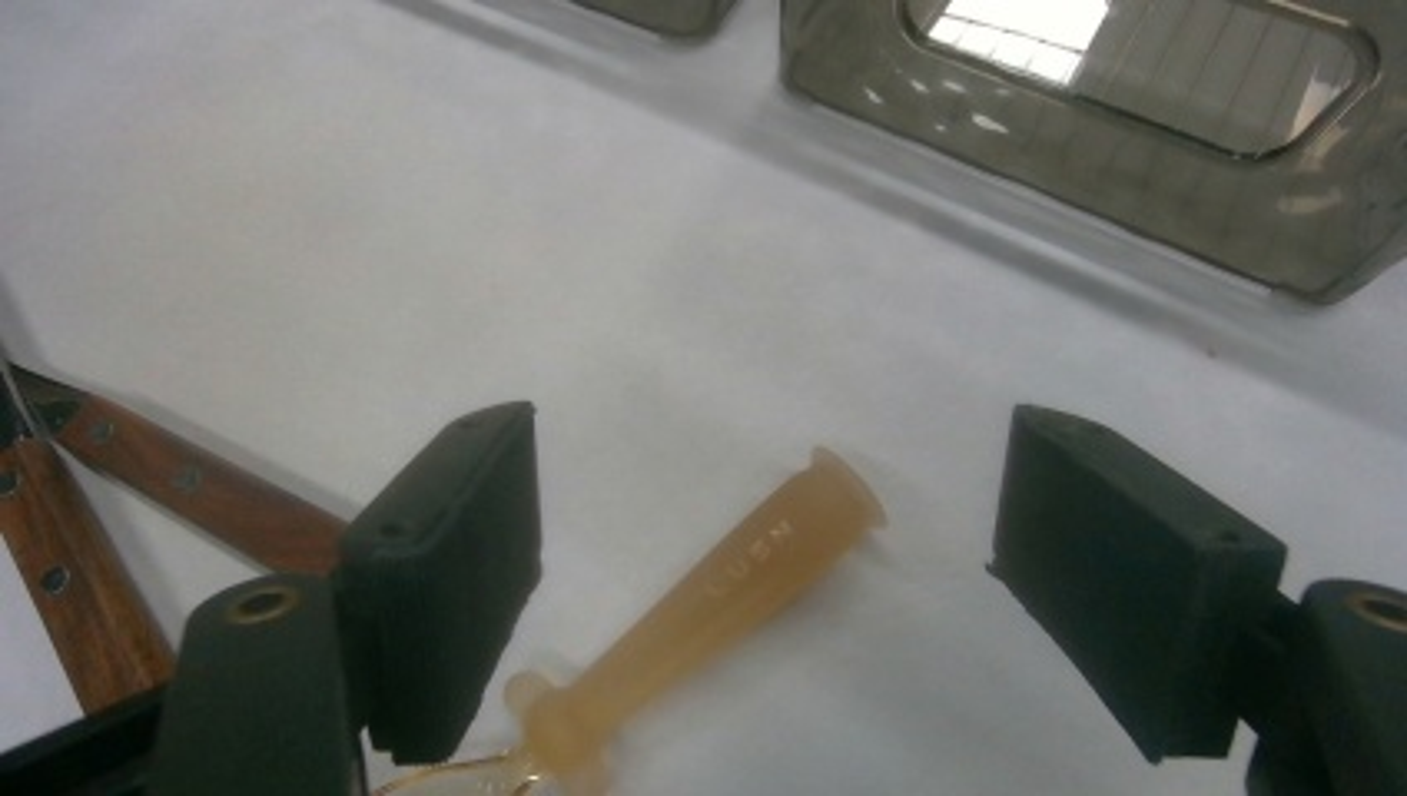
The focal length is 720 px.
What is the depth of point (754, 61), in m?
0.207
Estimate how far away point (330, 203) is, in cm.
19.5
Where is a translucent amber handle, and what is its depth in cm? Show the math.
Position in the image: (814, 519)
Edges: (671, 592), (721, 649)
Apparent size = sqrt((721 - 671)**2 + (649 - 592)**2) = 76 px
Real size ~ 1.4 cm
Depth = focal length * real size / apparent size = 720 * 1.4 / 76 = 13.3 cm
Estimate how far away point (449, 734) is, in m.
0.071
